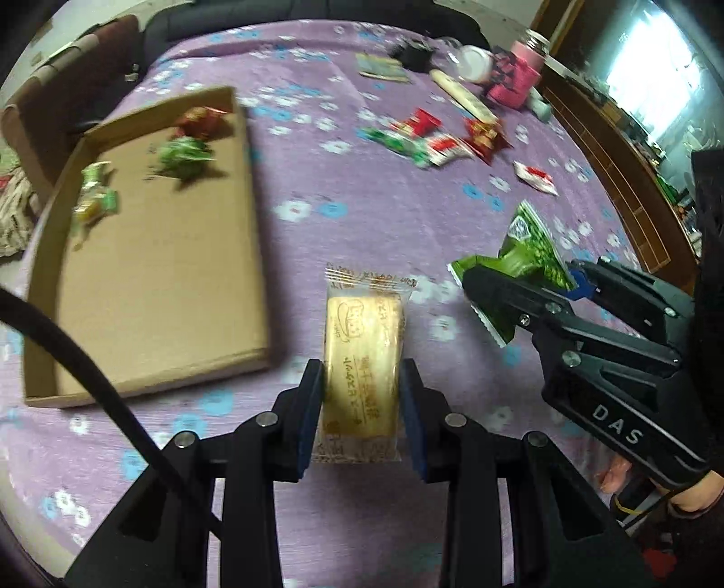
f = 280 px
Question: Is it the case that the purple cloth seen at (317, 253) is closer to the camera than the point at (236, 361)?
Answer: No

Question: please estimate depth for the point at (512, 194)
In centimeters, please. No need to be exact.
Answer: Around 27 centimeters

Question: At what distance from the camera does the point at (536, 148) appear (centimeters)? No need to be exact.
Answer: Around 33 centimeters

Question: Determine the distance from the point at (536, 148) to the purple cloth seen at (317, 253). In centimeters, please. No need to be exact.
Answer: Around 39 centimeters

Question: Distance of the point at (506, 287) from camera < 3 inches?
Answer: No

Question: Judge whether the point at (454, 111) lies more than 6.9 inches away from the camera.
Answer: Yes

